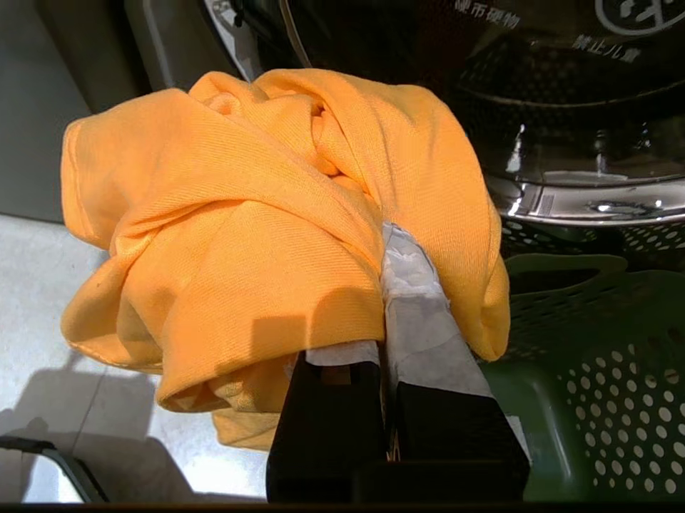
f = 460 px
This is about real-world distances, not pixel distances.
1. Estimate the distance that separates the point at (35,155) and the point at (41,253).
Roughly 216 mm.
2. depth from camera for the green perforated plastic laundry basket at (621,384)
That's 602 mm.
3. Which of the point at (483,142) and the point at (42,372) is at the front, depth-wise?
The point at (483,142) is the nearer one.
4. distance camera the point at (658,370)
546 mm from the camera.
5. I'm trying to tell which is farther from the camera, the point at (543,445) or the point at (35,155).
The farther one is the point at (543,445).
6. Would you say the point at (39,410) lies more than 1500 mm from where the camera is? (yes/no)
no
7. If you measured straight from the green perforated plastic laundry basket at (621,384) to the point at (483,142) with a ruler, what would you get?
roughly 419 mm
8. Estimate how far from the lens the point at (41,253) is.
Estimated at 711 mm.
